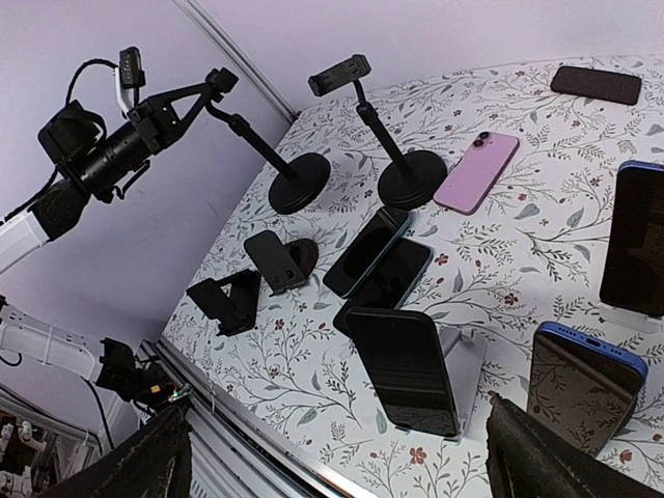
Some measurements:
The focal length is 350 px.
Does the white stand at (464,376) lie on the left-hand or right-hand side of the gripper? Reply in plain English. For alignment with the white stand, the direction of travel is right.
does the gripper need to shift right to line up with the blue-edged phone Yes
5.9 centimetres forward along the gripper axis — would that still leave it short of the blue-edged phone? No
